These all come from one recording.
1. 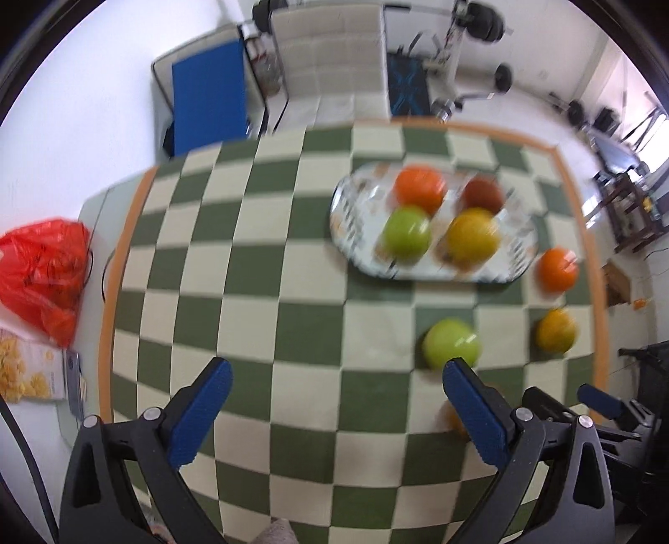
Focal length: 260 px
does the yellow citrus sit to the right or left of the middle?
right
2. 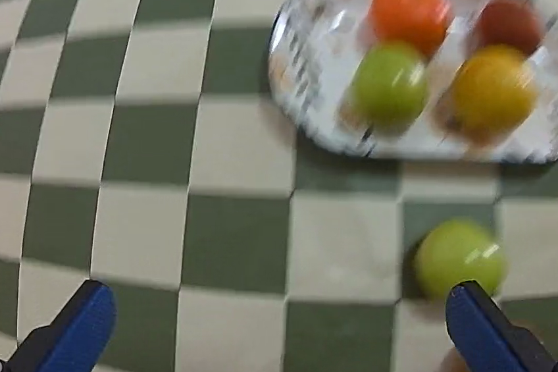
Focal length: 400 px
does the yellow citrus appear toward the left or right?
right
